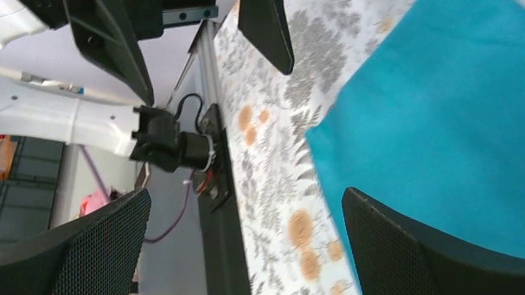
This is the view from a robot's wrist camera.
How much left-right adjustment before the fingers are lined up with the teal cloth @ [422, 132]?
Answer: 12.8 cm right.
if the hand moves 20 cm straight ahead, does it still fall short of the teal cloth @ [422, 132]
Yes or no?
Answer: No.
